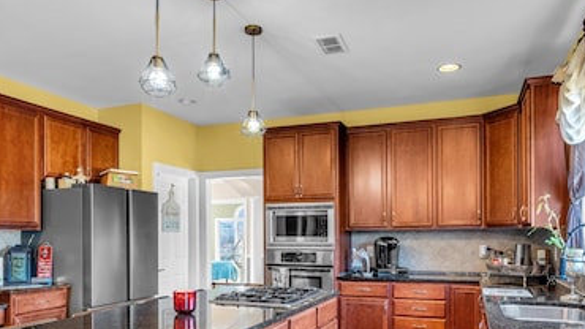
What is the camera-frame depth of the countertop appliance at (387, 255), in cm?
478.1
